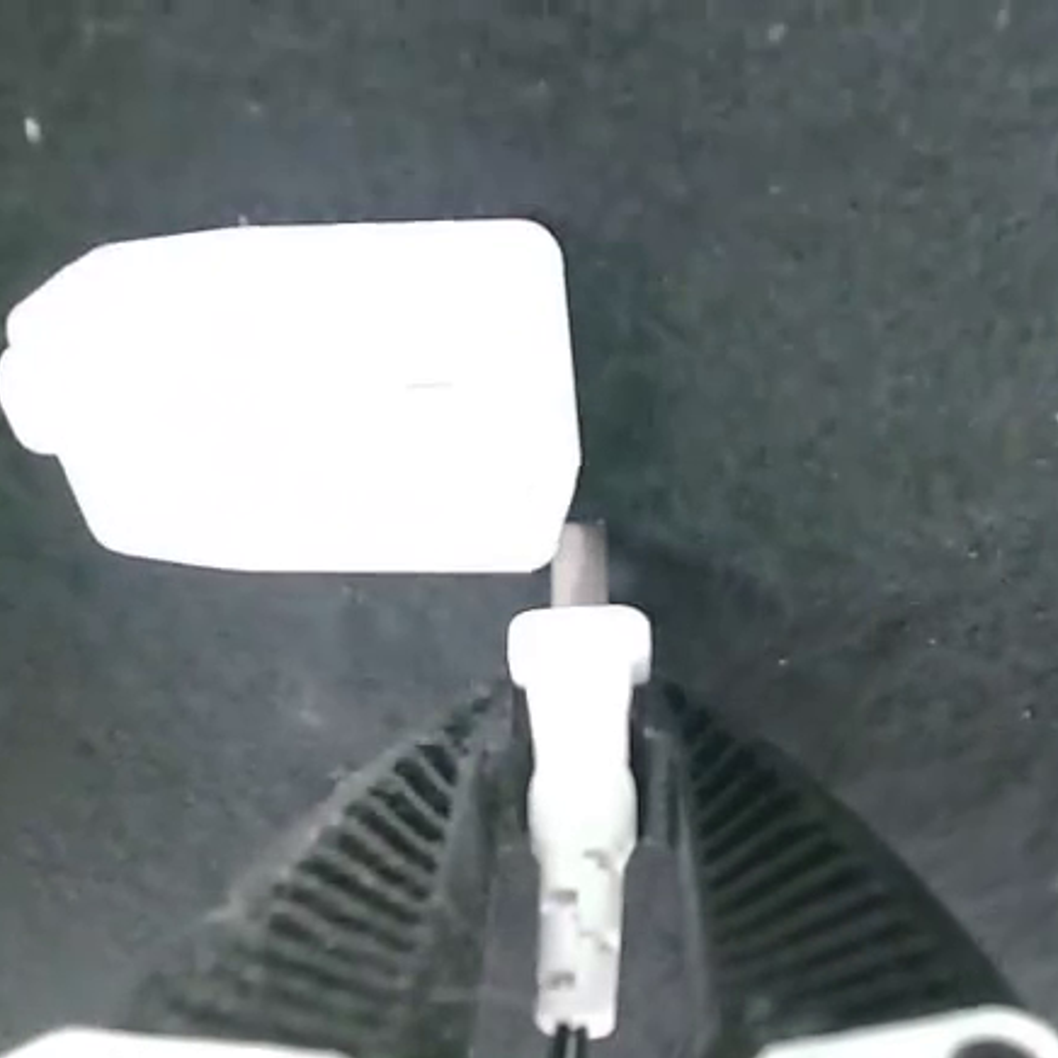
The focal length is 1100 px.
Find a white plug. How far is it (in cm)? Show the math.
Pixel: (581, 661)
Endpoints: (578, 607), (578, 1027)
Size in the image = 1027 - 607 = 420 px
Physical size ≈ 4.4 cm
Distance = focal length · physical size / size in the image = 1100 · 4.4 / 420 = 11.5 cm
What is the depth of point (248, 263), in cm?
9.7
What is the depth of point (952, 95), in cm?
9.4
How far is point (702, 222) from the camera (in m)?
0.102
